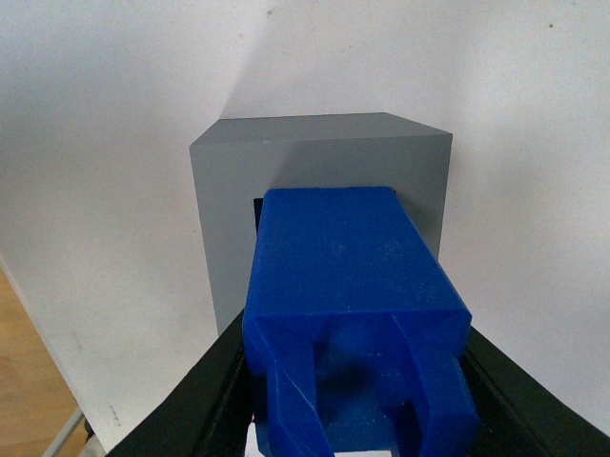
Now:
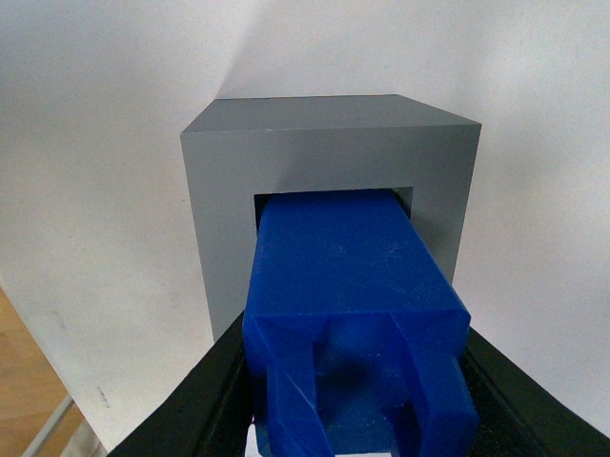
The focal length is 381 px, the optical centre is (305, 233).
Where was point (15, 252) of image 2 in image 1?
[40, 279]
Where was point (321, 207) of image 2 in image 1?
moved
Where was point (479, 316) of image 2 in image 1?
hidden
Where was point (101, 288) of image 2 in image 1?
[117, 311]
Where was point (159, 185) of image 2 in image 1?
[173, 216]
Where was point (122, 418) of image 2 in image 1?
hidden
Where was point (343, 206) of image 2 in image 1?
moved
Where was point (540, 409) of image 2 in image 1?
on the gripper
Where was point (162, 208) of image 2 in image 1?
[175, 237]
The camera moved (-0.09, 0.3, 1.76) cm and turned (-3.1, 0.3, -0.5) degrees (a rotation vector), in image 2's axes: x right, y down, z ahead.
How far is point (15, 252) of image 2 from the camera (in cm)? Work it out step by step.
In image 1: (40, 279)
Lens distortion: small
Without the rotation = (40, 279) rotated by (3.1, -0.3, 0.5) degrees = (38, 256)
Parallax in x = 38 - 15 = 23 px
Pixels from centre = 38 - 305 = -267 px
Depth = (focal length × move right - pixels from centre × move ahead) / parallax = (381 × (-0.09) - (-267) × 1.76) / 23 = (-34.29 - (-469.92)) / 23 = 435.63 / 23 = 18.9 cm
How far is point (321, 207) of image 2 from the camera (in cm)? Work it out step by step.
In image 1: it moved, so can't triangulate
Depth ≈ 11.1 cm
